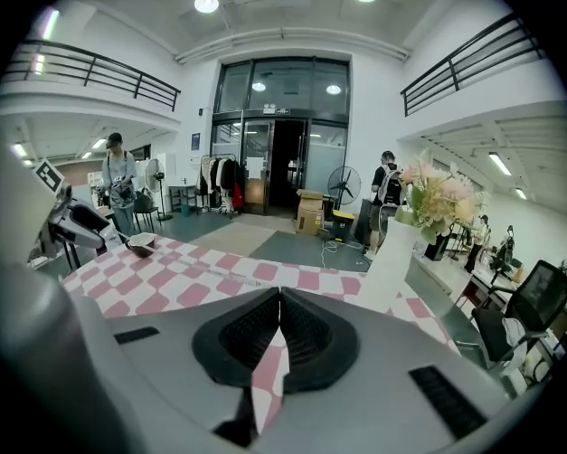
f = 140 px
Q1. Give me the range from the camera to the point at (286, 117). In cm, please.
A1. 273.3 cm.

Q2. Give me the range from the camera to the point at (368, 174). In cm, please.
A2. 265.7 cm.

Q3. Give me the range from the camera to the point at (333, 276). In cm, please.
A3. 42.7 cm.

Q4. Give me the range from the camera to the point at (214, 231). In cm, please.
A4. 242.3 cm.

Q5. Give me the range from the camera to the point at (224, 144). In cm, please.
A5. 312.6 cm.

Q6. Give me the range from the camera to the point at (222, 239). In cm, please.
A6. 219.3 cm.

